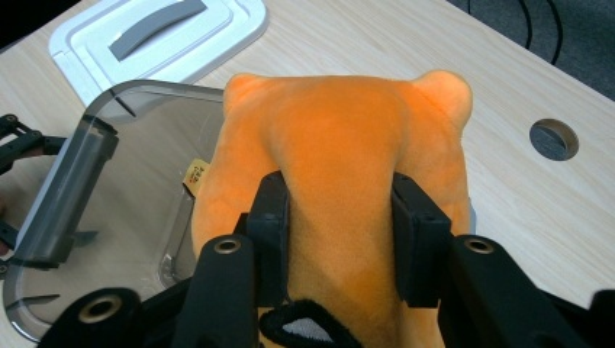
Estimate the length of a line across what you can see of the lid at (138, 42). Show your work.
Actual size ≈ 25.4 cm
Edge pixels: (56, 61), (266, 15)
Apparent size = √((266 - 56)² + (61 - 15)²) = 215 px
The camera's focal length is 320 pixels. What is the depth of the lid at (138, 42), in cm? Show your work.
Distance = focal length · actual size / apparent size = 320 · 25.4 / 215 = 37.8 cm
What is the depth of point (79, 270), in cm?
30.0
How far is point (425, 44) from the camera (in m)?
0.378
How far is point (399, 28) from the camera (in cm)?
38.8
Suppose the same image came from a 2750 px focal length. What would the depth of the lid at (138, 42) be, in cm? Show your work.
Distance = focal length · actual size / apparent size = 2750 · 25.4 / 215 = 324.9 cm
